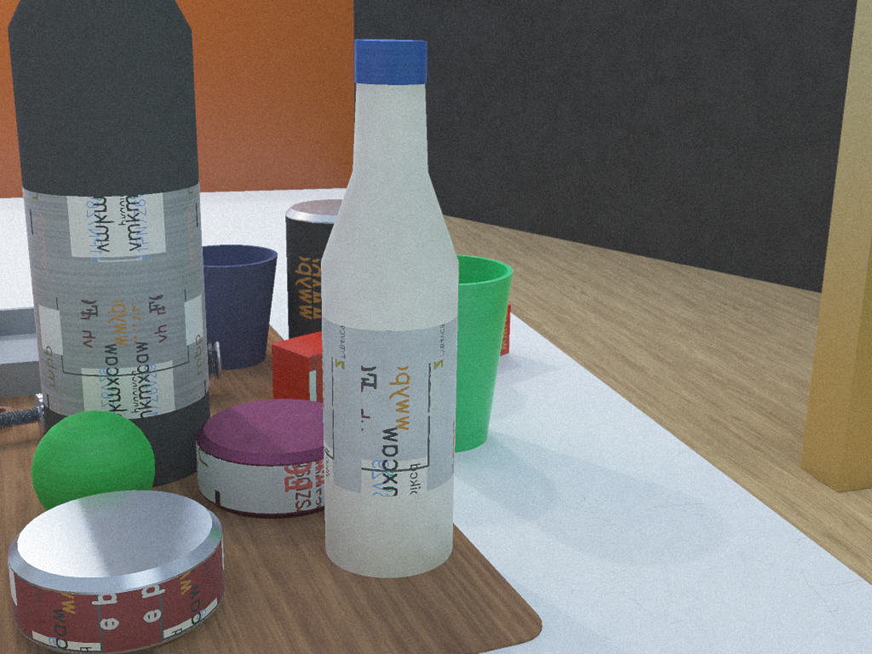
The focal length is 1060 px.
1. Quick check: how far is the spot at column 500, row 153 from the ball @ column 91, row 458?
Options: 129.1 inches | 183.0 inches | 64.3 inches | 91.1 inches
183.0 inches
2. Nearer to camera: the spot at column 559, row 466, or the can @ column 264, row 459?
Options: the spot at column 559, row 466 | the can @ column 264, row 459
the can @ column 264, row 459
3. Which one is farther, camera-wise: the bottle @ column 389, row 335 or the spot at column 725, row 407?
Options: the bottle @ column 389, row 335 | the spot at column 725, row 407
the spot at column 725, row 407
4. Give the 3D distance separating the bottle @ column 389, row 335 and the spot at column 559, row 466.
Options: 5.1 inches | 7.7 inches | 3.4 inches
7.7 inches
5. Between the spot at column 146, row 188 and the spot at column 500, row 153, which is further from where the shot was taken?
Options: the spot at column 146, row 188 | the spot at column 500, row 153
the spot at column 500, row 153
